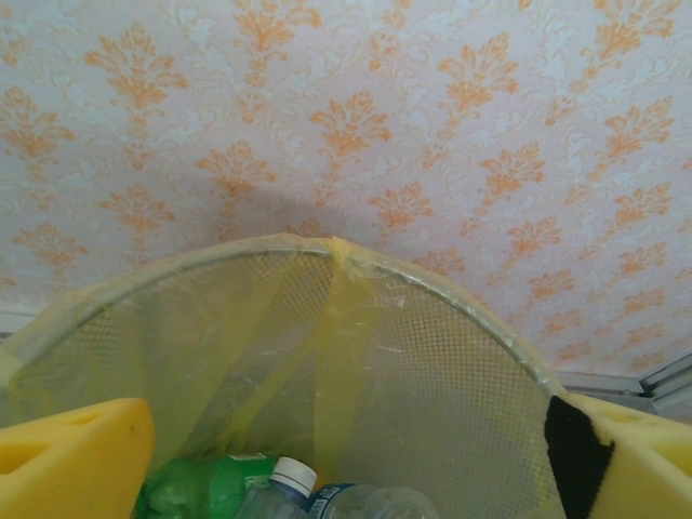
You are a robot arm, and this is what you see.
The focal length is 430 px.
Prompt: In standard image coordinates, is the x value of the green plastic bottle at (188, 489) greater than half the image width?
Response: No

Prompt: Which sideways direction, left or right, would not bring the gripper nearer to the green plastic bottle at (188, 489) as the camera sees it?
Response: Right

